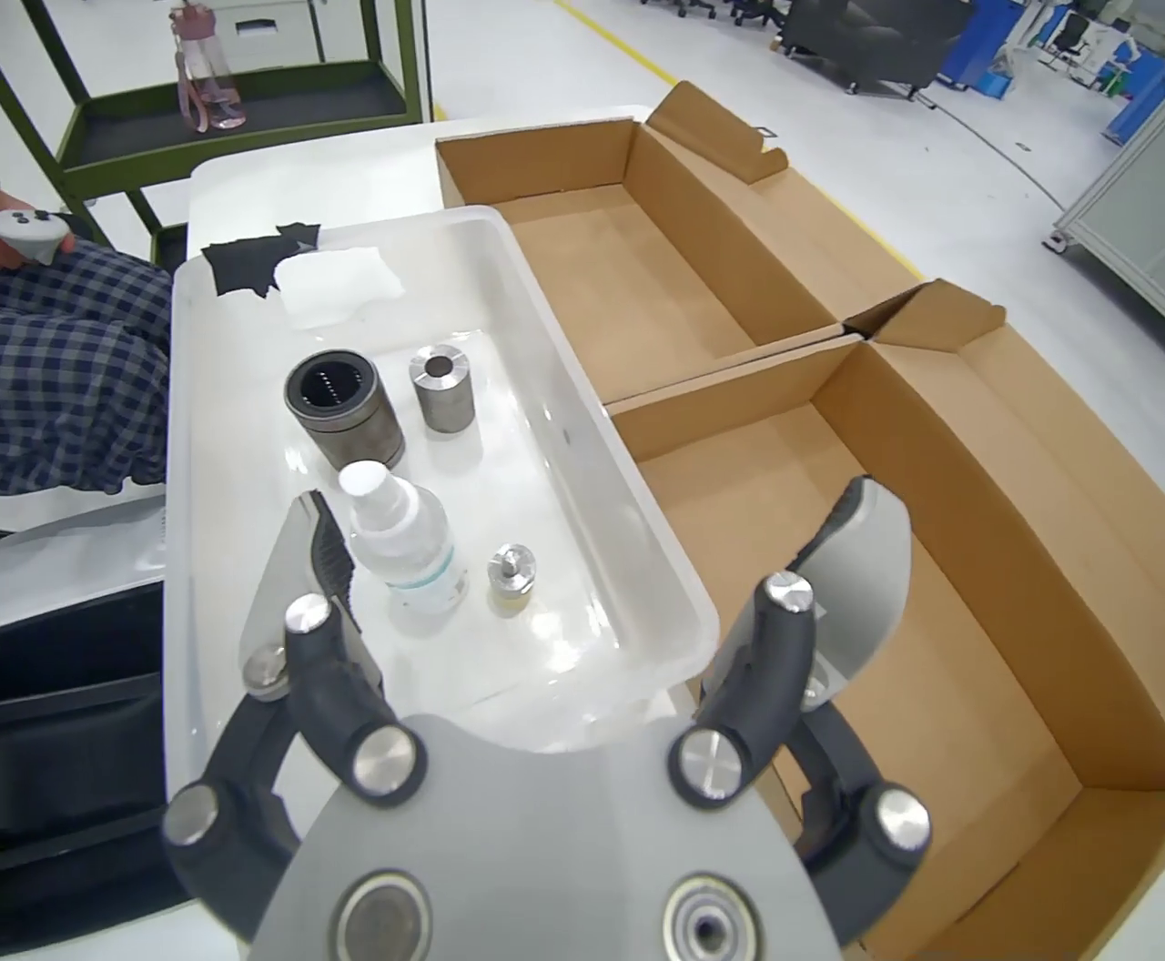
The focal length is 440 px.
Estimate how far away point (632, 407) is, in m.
0.25
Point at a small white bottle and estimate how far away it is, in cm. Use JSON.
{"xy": [401, 535], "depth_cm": 16.5}
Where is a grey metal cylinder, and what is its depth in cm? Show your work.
Pixel: (445, 387)
Opposite edges: (434, 346), (453, 434)
Span in pixels = sqrt((453 - 434)^2 + (434 - 346)^2) = 90 px
Real span: about 6.1 cm
Depth = focal length * real span / span in pixels = 440 * 6.1 / 90 = 29.8 cm
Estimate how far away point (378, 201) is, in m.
0.45
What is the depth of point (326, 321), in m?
0.30
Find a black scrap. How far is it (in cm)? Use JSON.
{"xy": [257, 261], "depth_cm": 25.4}
